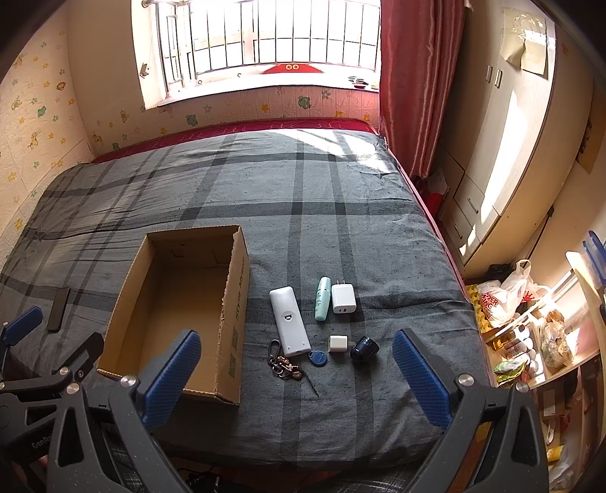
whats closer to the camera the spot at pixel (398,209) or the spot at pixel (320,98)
The spot at pixel (398,209).
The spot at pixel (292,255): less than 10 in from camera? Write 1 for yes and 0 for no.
0
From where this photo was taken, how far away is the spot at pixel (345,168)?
29.4 in.
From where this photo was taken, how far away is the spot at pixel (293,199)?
25.2 in.
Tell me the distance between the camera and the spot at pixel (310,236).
21.6 in.
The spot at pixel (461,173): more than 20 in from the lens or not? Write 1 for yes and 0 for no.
1
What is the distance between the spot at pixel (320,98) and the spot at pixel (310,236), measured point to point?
41.2 in.
